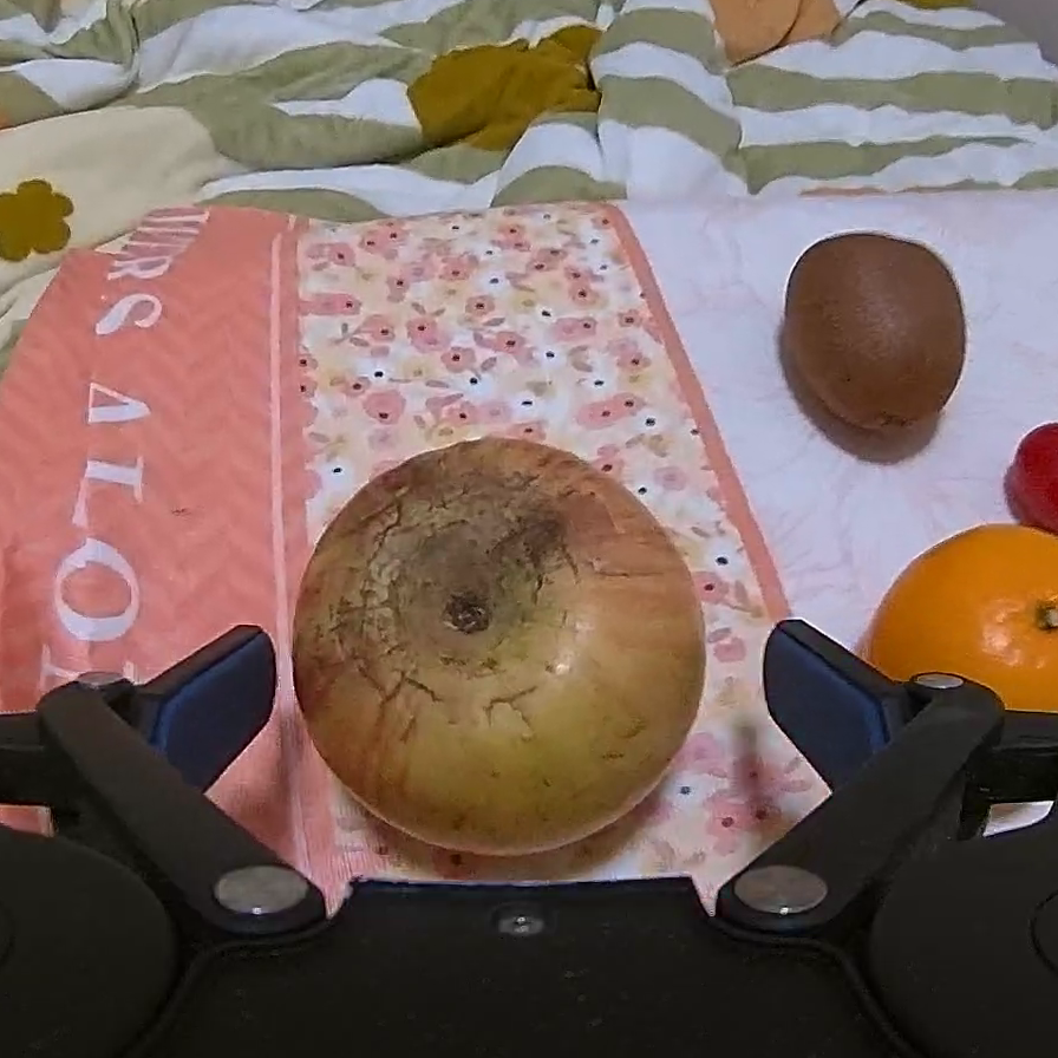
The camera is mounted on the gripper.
Quick check: width of the large apple?
(A) 24.2 centimetres
(B) 3.5 centimetres
(C) 12.6 centimetres
(D) 6.6 centimetres
D
Pick the nearer of the kiwi and the large apple.
(A) the large apple
(B) the kiwi
A
